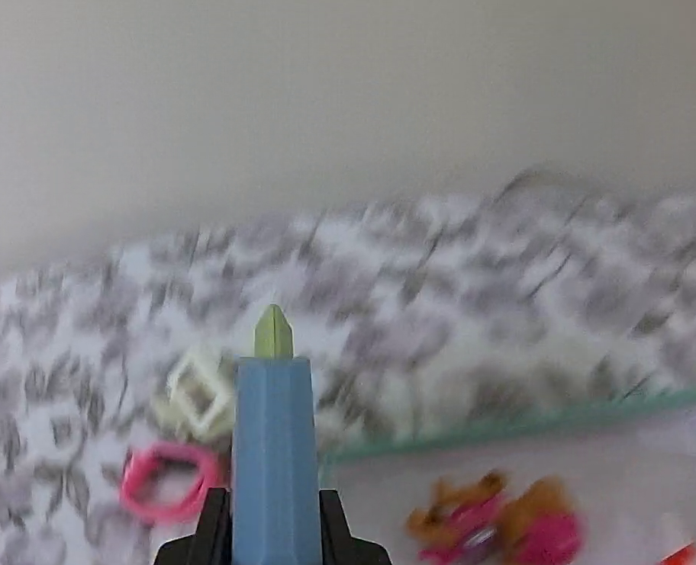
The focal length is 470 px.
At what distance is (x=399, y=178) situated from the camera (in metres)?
0.429

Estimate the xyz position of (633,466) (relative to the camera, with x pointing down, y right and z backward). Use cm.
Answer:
(8.8, 16.0, -20.8)

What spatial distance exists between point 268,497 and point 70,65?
0.441 meters

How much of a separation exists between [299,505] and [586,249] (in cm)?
32.3

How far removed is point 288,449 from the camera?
10.7 centimetres

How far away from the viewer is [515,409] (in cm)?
24.9

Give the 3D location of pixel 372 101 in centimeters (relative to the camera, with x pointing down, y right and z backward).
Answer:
(-15.7, 2.6, -38.5)

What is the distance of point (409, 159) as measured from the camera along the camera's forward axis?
1.367 feet

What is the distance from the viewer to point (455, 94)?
1.228 feet

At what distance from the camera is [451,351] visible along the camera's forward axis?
0.289 meters

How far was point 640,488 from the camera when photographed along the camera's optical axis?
19.8 cm

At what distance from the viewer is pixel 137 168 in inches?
17.07

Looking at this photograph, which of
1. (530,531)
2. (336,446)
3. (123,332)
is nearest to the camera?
(530,531)

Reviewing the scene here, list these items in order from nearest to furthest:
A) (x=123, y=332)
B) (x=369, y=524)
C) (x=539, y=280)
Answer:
1. (x=369, y=524)
2. (x=539, y=280)
3. (x=123, y=332)

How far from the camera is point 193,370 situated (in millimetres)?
280

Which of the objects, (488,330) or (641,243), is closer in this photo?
(488,330)

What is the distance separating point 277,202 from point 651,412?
364 mm

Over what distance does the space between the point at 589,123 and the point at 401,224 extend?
0.206m

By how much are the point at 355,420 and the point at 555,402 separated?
120 mm

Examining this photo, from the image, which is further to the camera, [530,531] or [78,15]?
[78,15]

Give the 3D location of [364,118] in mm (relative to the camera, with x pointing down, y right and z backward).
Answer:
(-144, 18, -396)

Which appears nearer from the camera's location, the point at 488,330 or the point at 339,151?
the point at 488,330

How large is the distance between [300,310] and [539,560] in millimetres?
232
